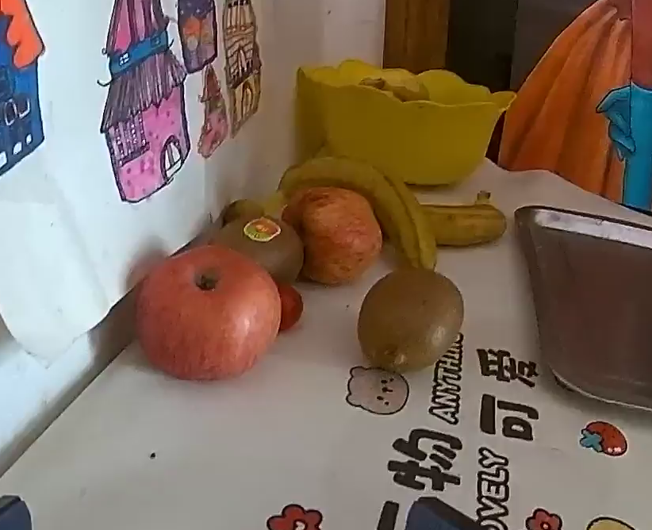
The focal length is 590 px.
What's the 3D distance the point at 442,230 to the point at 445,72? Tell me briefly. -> About 30.8 centimetres, straight-line.
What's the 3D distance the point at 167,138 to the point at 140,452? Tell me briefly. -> About 17.3 centimetres, straight-line.
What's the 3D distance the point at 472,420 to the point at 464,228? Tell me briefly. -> About 20.8 centimetres, straight-line.
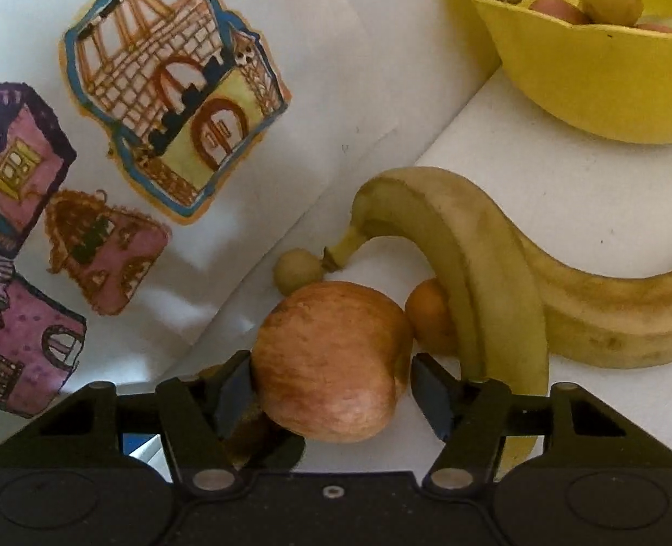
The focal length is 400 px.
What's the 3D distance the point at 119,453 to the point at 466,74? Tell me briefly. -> About 30.0 centimetres, straight-line.
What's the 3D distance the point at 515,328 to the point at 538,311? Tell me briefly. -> About 1.2 centimetres, straight-line.
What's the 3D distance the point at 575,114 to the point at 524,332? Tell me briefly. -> About 13.9 centimetres, straight-line.
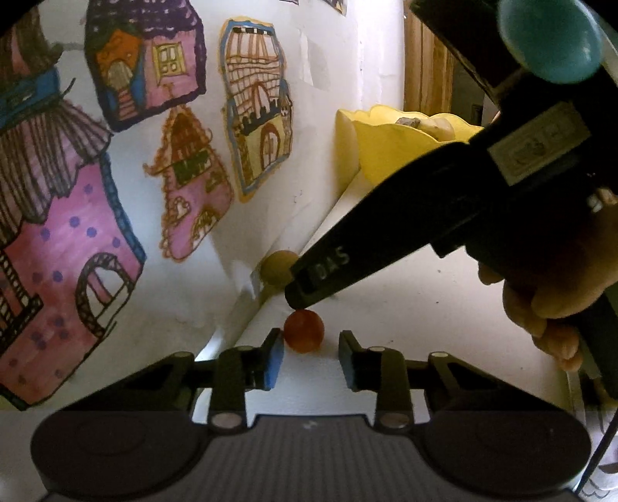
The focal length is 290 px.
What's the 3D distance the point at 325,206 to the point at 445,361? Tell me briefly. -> About 24.3 centimetres, straight-line.
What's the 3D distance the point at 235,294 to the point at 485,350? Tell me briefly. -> About 16.4 centimetres, straight-line.
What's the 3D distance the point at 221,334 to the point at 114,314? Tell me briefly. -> About 7.8 centimetres, straight-line.
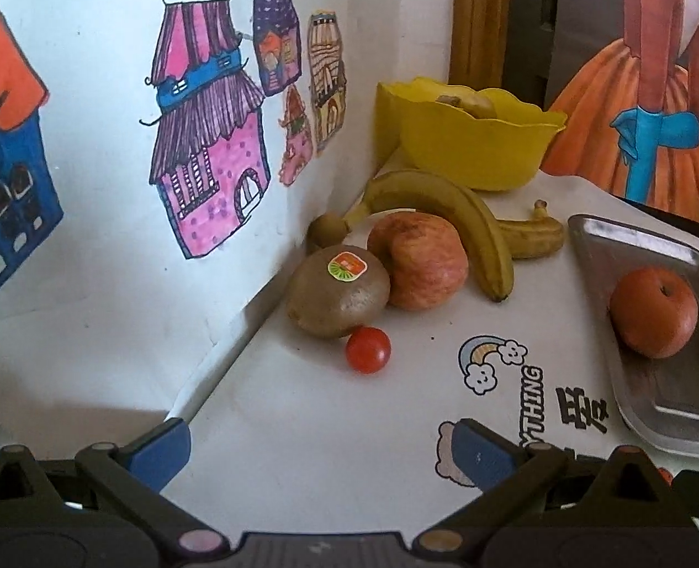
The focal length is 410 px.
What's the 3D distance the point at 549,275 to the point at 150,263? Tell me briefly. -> About 30.5 centimetres, straight-line.
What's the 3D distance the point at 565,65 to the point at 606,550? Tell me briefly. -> About 84.3 centimetres, straight-line.
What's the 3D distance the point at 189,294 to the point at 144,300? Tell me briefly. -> About 2.7 centimetres, straight-line.
